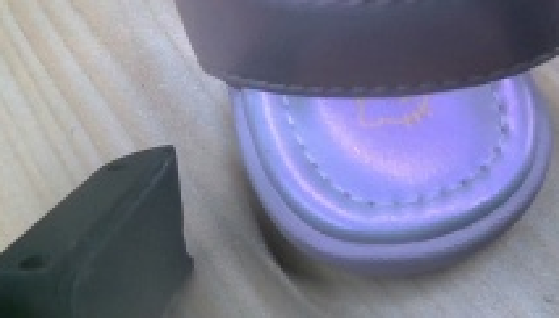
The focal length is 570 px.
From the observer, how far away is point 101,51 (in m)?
0.131

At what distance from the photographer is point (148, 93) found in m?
0.124

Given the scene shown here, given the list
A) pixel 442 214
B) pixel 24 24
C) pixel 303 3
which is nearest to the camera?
pixel 303 3

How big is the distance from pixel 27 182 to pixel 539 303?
97mm

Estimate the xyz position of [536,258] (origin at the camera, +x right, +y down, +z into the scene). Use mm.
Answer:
(46, 18, 97)

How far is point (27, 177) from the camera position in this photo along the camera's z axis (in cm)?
11.8

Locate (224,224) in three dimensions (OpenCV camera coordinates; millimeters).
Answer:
(-10, 12, 108)

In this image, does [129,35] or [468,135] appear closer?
[468,135]

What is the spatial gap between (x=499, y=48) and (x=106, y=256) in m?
0.051

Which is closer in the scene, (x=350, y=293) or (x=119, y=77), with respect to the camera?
(x=350, y=293)

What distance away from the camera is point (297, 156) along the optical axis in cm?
9.6

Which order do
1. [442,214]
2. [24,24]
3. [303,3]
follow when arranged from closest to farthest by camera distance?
1. [303,3]
2. [442,214]
3. [24,24]

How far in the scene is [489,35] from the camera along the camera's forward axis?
0.059 m

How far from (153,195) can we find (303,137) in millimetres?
28

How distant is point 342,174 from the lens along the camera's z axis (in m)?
0.094

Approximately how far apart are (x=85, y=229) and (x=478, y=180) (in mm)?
58

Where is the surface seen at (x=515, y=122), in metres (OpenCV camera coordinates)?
(0.040, -0.006, 0.093)

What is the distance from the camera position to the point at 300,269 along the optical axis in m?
0.102

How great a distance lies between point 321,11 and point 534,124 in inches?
2.06

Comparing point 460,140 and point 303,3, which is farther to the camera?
point 460,140

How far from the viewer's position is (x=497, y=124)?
0.305 feet

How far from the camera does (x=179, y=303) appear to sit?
102mm
